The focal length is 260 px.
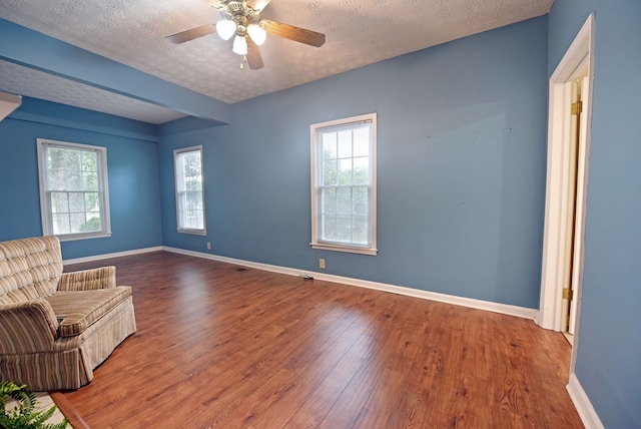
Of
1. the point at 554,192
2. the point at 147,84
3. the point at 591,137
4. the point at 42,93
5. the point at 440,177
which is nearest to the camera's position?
the point at 591,137

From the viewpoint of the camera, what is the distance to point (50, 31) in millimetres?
2457

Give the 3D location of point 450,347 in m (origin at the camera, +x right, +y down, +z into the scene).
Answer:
(1.03, 1.05, 2.03)

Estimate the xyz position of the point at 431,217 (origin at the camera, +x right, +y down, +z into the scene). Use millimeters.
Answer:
(1252, 28, 2902)

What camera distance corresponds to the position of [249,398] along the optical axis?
5.09 feet

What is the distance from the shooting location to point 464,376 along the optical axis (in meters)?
1.71

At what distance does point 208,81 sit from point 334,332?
3.60 metres

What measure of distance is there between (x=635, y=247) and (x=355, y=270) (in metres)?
2.61

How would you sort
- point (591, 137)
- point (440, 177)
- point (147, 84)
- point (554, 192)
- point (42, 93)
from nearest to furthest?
point (591, 137)
point (554, 192)
point (440, 177)
point (147, 84)
point (42, 93)

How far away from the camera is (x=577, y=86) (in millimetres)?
2105

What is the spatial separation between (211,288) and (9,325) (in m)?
1.97

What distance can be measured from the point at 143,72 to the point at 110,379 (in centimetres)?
341

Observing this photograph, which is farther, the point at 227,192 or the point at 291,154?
the point at 227,192

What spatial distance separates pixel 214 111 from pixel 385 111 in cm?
283

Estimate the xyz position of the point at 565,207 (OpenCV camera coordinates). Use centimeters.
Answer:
(207, -5, 216)

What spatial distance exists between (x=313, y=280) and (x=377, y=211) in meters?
1.36

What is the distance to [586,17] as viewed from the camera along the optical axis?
152cm

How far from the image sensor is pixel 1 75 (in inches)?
128

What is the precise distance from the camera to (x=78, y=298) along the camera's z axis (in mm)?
2010

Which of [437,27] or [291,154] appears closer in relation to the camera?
[437,27]

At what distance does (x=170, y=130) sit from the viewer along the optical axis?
5582 millimetres

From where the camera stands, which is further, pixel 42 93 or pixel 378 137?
pixel 42 93

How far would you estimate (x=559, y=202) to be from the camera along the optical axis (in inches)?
85.8
